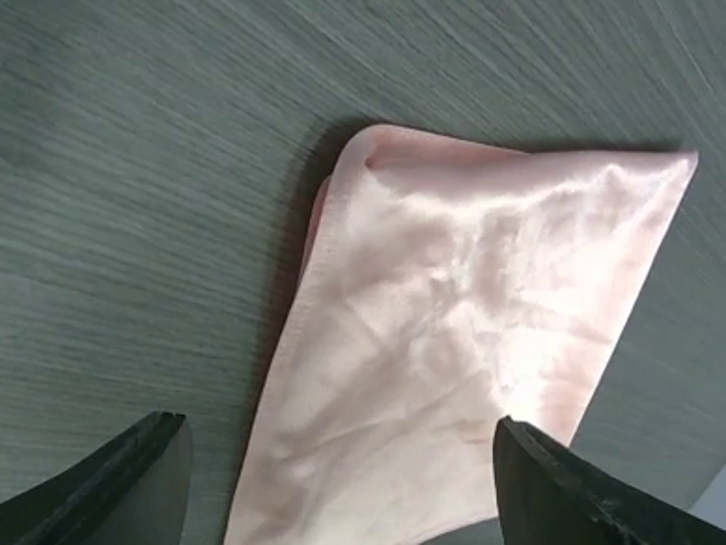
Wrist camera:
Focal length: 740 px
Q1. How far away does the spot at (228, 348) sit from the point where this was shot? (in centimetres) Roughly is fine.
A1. The camera sees the spot at (228, 348) at a depth of 26 centimetres.

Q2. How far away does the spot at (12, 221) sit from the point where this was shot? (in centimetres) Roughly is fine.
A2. The camera sees the spot at (12, 221) at a depth of 19 centimetres.

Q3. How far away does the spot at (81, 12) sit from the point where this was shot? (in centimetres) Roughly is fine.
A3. The camera sees the spot at (81, 12) at a depth of 18 centimetres.

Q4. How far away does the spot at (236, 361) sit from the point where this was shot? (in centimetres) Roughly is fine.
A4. The camera sees the spot at (236, 361) at a depth of 27 centimetres.

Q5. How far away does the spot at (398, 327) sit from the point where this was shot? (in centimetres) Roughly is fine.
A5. The camera sees the spot at (398, 327) at a depth of 32 centimetres.

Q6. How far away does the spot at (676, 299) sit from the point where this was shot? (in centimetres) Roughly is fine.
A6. The camera sees the spot at (676, 299) at a depth of 49 centimetres.

